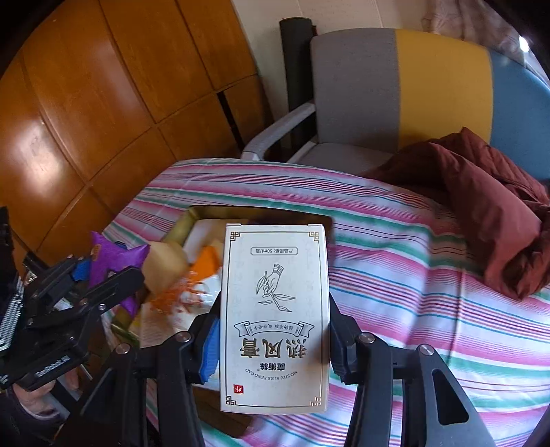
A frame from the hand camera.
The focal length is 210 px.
<question>Locate the white carton and estimate the distance from the camera (metres).</question>
<answer>column 275, row 309, 0.09 m</answer>
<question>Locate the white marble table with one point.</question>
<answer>Not visible</answer>
